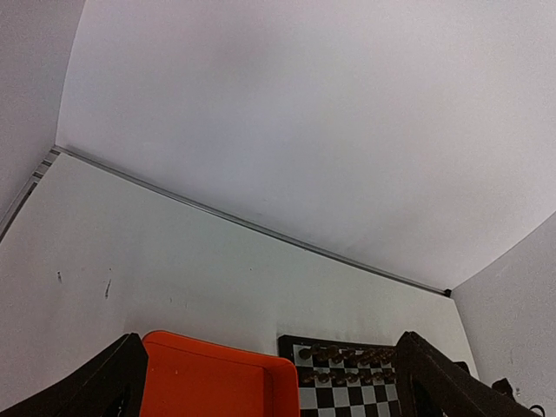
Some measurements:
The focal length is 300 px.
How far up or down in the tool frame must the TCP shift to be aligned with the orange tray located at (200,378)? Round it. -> 23 centimeters down
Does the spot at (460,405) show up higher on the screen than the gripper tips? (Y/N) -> N
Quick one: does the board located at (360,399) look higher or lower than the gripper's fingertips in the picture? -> lower
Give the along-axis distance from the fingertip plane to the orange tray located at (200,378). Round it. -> 12 centimeters
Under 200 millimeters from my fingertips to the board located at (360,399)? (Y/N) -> N
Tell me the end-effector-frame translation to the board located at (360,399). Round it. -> 14 centimeters right, 35 centimeters down and 15 centimeters forward
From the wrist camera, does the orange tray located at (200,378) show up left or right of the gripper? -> left
